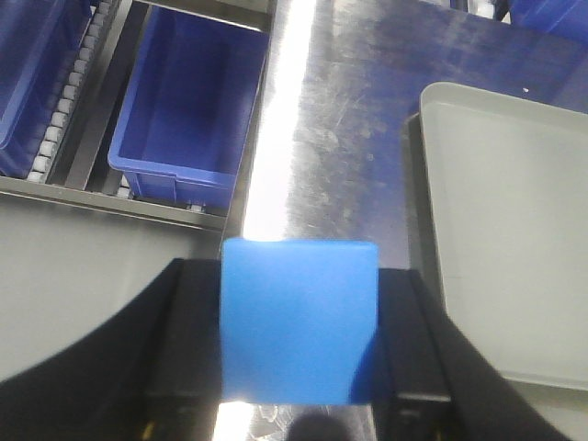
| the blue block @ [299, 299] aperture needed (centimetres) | 3 |
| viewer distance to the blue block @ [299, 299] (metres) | 0.10 |
